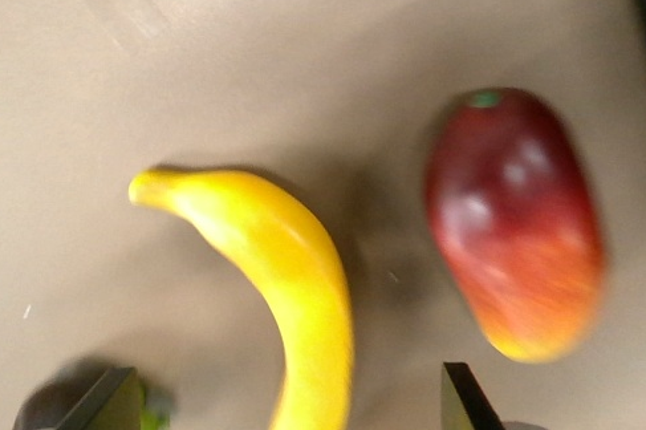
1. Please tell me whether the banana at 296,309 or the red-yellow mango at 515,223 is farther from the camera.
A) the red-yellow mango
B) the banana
B
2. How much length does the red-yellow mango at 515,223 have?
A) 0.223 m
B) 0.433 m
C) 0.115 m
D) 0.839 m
C
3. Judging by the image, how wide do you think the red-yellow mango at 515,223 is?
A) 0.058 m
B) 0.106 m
A
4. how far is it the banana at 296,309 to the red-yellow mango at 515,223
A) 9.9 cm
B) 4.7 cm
A
